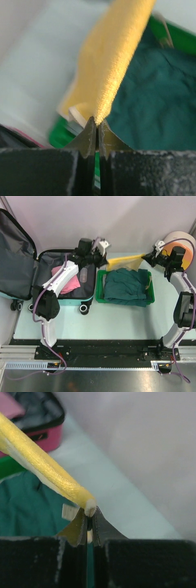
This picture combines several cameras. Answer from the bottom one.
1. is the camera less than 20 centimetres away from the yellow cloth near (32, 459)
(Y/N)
Y
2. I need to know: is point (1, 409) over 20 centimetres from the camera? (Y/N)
Y
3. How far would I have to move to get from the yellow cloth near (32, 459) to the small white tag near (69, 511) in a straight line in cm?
19 centimetres
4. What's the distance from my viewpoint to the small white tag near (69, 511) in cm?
30 centimetres
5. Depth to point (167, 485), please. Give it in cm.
42 centimetres
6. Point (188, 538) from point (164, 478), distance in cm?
18 centimetres
